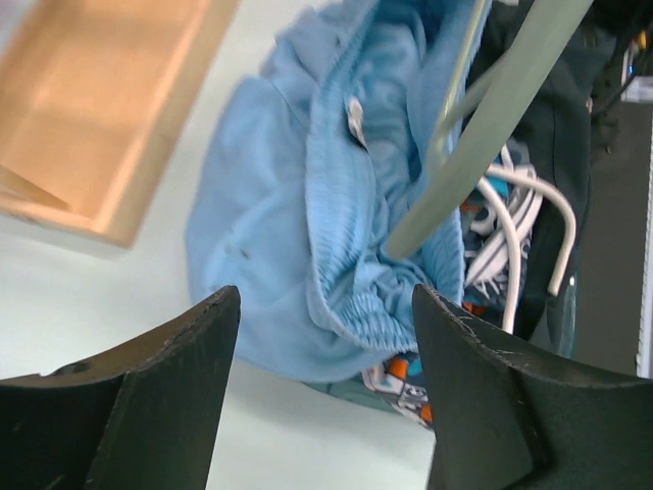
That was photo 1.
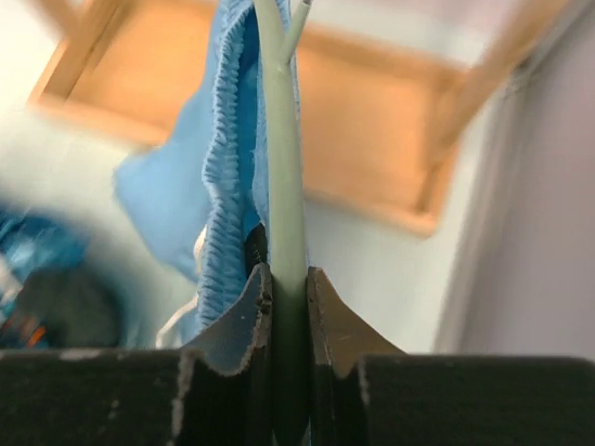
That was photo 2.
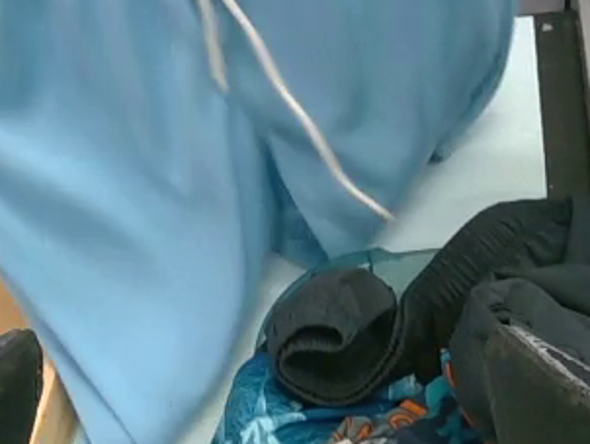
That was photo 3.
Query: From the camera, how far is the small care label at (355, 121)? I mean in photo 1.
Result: approximately 11.0 in
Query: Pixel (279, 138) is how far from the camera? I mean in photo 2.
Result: approximately 5.7 in
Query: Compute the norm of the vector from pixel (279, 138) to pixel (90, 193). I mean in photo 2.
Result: approximately 20.7 in
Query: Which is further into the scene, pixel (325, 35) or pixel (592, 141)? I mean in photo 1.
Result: pixel (592, 141)
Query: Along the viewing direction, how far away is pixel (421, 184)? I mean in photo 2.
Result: approximately 22.8 in
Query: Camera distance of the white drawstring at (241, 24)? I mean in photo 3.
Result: approximately 19.8 in
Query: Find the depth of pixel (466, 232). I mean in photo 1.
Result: approximately 10.0 in
